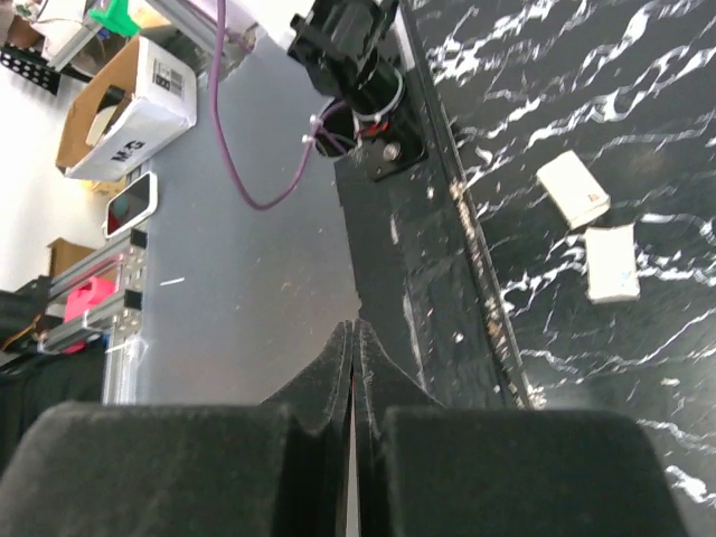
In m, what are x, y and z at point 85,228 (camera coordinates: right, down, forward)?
(-1.413, -0.228, 2.250)

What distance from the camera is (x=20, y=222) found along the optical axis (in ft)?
6.572

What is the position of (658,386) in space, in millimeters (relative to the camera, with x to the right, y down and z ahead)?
(201, 76, 290)

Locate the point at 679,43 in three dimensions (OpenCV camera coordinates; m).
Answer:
(0.256, -0.183, 0.346)

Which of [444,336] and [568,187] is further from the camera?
[444,336]

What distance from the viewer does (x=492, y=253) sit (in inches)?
15.04

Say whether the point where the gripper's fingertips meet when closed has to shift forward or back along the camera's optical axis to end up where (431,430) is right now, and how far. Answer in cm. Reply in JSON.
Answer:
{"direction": "back", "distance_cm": 11.7}

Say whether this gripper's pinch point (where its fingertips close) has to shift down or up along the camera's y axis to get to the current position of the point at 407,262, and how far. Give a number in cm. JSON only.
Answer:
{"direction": "up", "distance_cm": 3.0}

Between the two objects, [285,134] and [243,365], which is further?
[285,134]

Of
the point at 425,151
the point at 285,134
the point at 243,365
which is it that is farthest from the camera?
the point at 285,134

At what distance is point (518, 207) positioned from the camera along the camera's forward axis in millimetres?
381

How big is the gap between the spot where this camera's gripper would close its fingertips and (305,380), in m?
0.057

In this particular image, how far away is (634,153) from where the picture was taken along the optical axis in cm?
34.0

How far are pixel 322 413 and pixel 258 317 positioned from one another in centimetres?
46.1

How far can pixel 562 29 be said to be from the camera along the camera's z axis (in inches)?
16.00

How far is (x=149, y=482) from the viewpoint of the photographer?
0.030 metres

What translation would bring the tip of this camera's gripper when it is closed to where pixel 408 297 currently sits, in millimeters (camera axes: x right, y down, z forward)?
(49, 3, 268)

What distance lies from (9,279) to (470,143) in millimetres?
2217

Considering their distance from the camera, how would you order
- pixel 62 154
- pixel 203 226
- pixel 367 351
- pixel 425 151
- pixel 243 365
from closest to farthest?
pixel 367 351
pixel 425 151
pixel 243 365
pixel 203 226
pixel 62 154

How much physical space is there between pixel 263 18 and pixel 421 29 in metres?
0.211

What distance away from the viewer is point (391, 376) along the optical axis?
9.6 centimetres

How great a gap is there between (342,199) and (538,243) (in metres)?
0.224

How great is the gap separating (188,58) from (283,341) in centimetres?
63.2

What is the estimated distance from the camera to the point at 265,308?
51.9 centimetres

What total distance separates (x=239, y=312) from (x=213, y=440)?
52.9cm

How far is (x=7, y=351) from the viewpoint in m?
0.772

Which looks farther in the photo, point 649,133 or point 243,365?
point 243,365
